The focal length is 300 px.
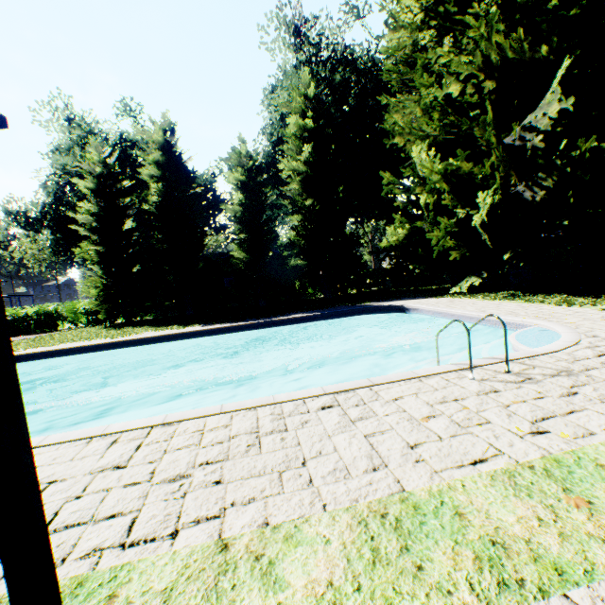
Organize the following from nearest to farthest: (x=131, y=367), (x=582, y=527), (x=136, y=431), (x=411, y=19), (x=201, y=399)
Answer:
(x=582, y=527) < (x=136, y=431) < (x=201, y=399) < (x=131, y=367) < (x=411, y=19)

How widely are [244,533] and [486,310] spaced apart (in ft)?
36.8

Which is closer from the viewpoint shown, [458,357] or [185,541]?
[185,541]

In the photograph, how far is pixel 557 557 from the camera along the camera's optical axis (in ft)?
6.35

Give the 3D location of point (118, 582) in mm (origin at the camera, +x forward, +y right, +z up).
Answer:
(2094, -1273, -1940)

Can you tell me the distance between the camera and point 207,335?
14.3 m

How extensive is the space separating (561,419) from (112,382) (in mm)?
15558

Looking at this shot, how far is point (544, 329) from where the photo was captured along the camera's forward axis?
780cm

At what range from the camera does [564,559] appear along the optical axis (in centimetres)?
192

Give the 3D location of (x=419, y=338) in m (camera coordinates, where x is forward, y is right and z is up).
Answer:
(14.11, 5.45, -1.70)

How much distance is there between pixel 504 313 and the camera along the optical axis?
10.0m

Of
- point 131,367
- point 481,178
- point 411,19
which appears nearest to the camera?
point 131,367

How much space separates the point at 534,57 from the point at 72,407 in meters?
24.3

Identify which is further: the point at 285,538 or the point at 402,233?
the point at 402,233

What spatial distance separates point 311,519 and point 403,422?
182cm

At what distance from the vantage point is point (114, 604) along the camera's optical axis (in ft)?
6.39

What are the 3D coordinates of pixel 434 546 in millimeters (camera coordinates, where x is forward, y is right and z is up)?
(2098, 914, -1695)

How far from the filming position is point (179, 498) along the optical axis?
113 inches

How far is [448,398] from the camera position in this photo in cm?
431

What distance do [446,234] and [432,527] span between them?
14661 millimetres

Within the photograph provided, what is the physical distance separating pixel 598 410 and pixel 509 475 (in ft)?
6.18

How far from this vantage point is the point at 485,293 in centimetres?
1517

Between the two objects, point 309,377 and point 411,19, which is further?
point 411,19
